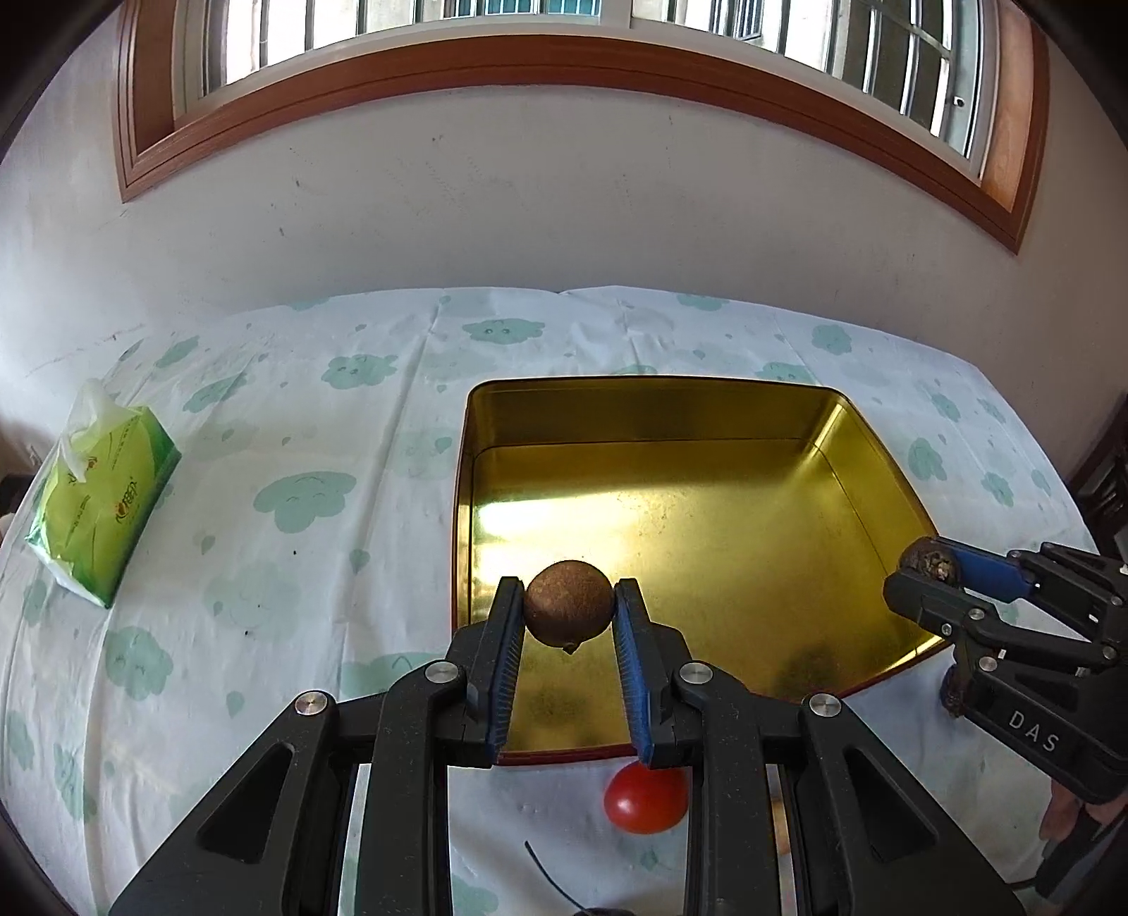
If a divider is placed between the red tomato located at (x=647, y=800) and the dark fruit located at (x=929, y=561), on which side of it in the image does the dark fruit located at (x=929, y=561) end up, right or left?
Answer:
right
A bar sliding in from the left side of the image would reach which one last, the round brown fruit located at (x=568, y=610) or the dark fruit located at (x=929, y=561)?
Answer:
the dark fruit
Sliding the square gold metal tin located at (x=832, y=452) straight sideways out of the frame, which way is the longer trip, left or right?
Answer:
left
